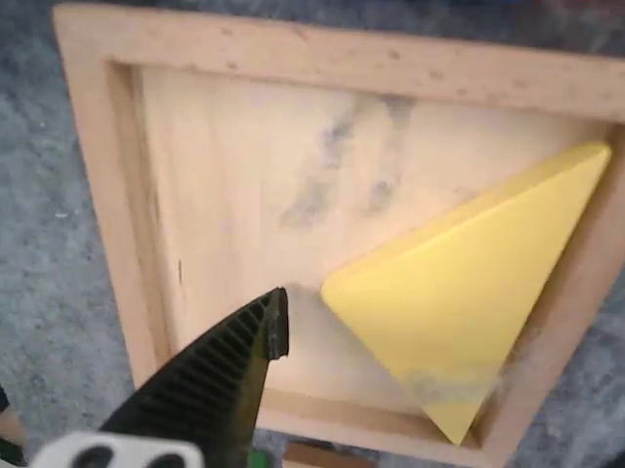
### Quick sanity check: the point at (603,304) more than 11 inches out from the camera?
No.

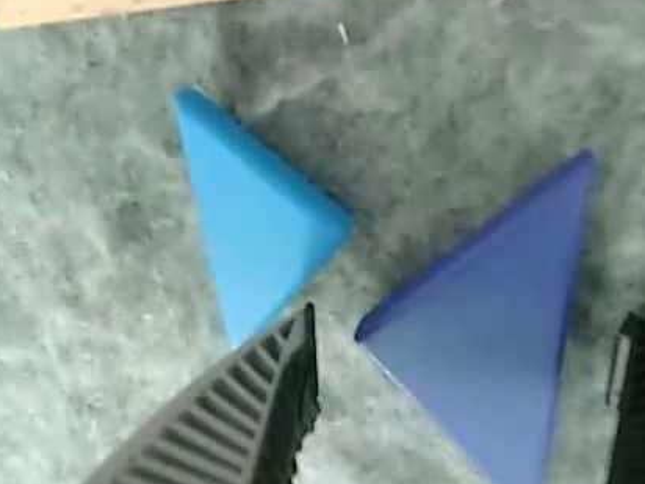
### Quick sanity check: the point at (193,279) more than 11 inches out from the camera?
No.

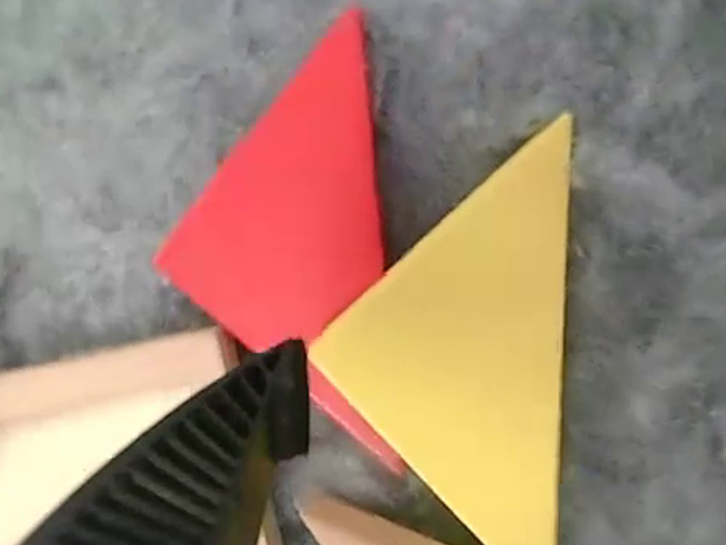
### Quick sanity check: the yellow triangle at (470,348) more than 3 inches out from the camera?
Yes.

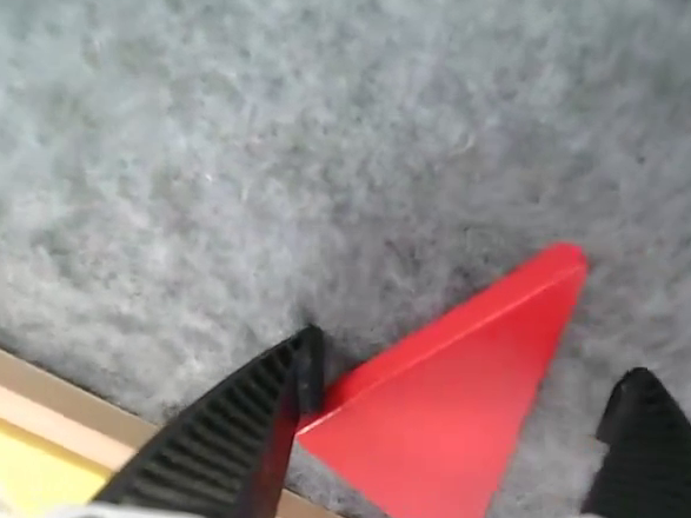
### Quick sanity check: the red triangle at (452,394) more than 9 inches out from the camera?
No.

